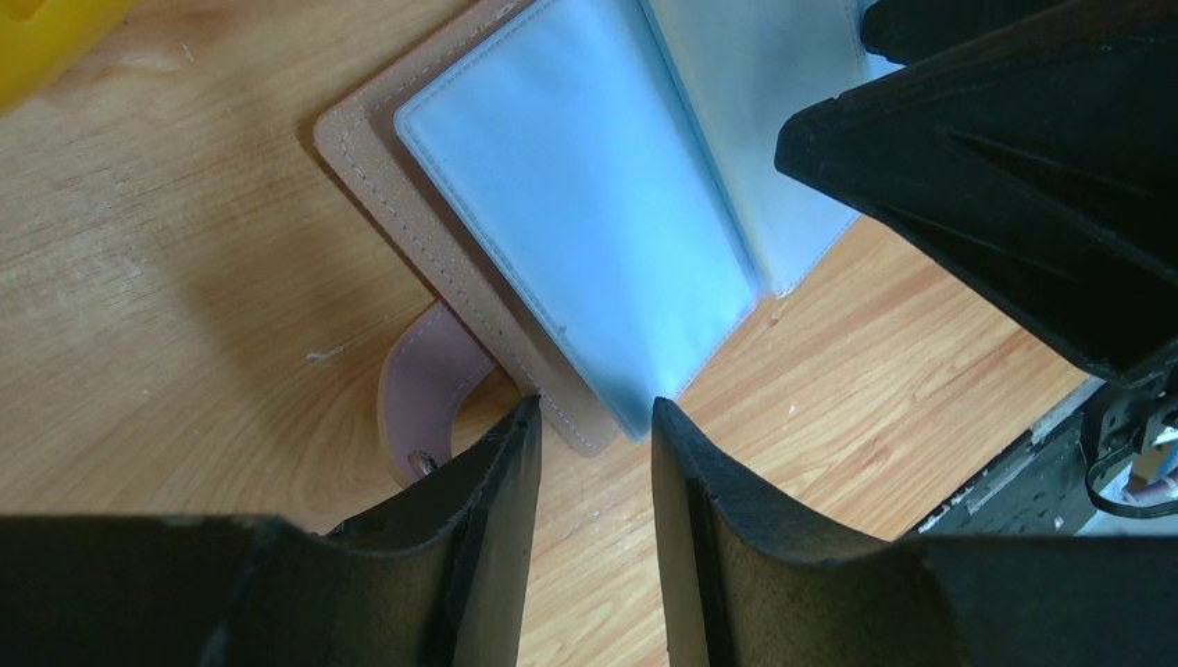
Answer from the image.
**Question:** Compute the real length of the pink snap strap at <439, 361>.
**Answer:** About 1.3 inches

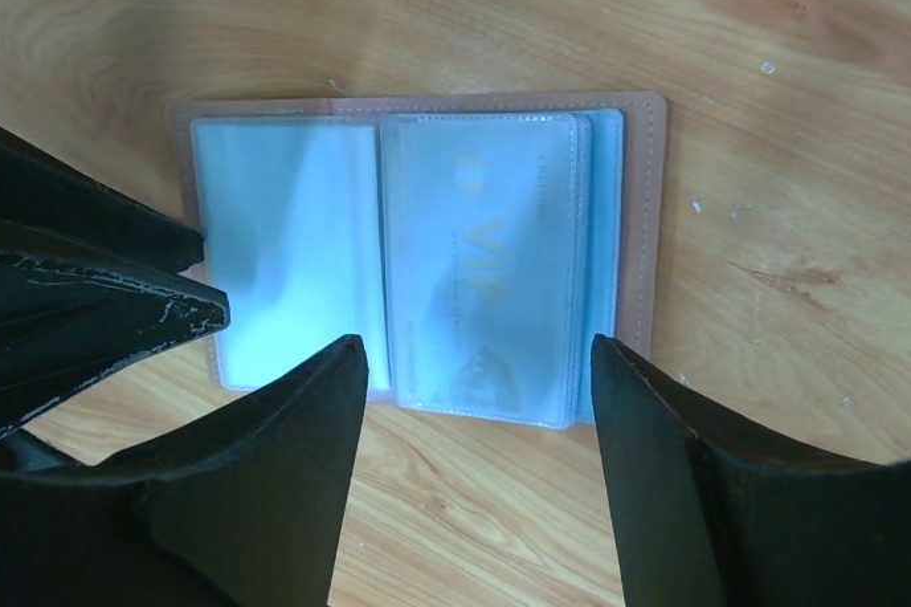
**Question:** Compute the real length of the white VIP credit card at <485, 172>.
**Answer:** About 3.7 inches

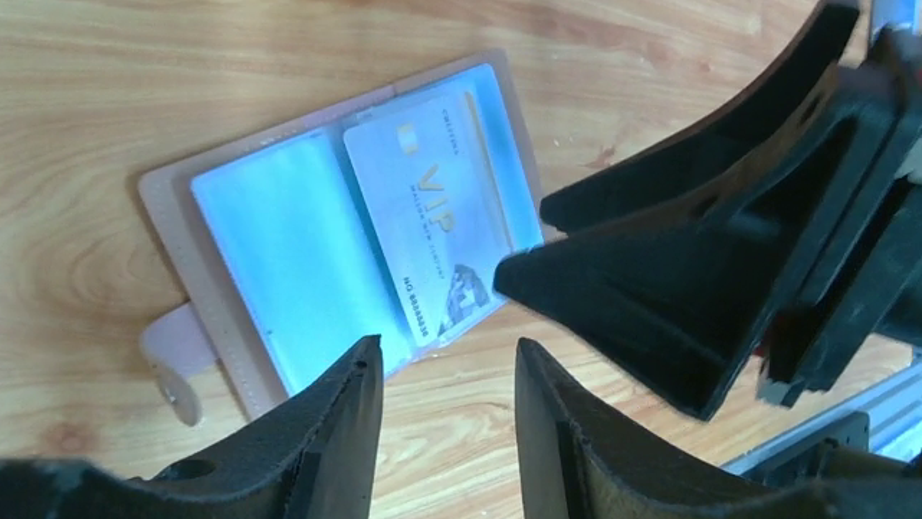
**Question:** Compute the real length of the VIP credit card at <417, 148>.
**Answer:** About 3.6 inches

